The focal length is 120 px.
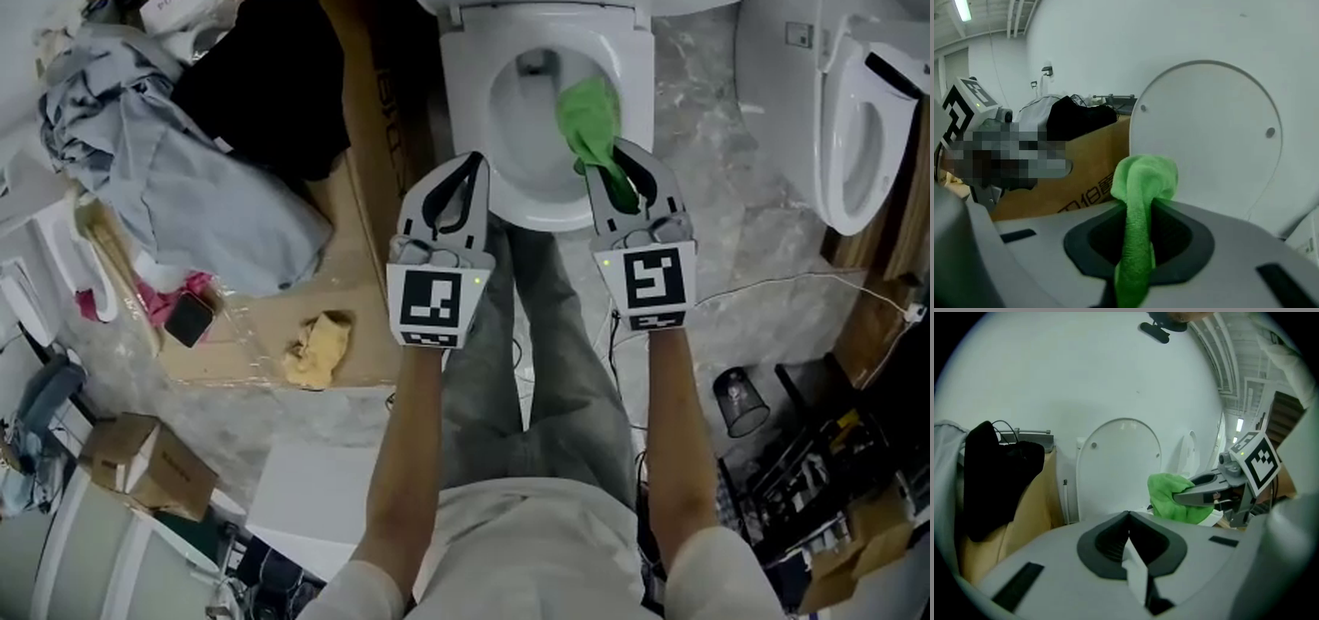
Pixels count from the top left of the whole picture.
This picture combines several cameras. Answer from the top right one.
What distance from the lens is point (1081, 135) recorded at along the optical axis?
0.325m

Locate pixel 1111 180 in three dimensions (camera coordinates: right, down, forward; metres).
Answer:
(-0.063, 0.108, 0.487)

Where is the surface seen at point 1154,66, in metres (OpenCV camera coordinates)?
(0.112, -0.367, 0.404)

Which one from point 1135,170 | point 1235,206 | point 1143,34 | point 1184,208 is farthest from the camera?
point 1143,34

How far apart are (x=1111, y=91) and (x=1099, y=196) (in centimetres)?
55.6

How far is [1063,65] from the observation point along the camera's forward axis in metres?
0.903

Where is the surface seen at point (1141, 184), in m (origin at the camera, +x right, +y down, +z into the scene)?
(0.013, 0.027, 0.100)

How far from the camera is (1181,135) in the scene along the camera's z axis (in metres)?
0.232

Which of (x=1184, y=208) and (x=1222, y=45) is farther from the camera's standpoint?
(x=1222, y=45)

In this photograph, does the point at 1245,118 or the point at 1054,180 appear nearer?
the point at 1245,118

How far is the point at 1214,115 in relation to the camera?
0.562ft

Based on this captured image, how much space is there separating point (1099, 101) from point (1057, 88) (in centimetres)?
102.1

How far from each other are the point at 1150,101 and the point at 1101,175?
0.317 metres

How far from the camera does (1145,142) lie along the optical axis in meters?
0.308

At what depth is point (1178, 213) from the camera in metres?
0.076

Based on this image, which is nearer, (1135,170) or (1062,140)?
(1135,170)

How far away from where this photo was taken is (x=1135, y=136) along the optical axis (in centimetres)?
32.3

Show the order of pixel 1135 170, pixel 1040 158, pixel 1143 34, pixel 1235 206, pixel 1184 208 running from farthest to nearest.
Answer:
pixel 1143 34
pixel 1235 206
pixel 1040 158
pixel 1135 170
pixel 1184 208

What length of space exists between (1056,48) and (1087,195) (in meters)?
1.506

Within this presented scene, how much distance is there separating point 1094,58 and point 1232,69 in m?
0.782

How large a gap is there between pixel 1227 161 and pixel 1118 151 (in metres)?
0.368

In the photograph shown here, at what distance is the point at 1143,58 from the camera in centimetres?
41.5

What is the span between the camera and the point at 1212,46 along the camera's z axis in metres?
0.227
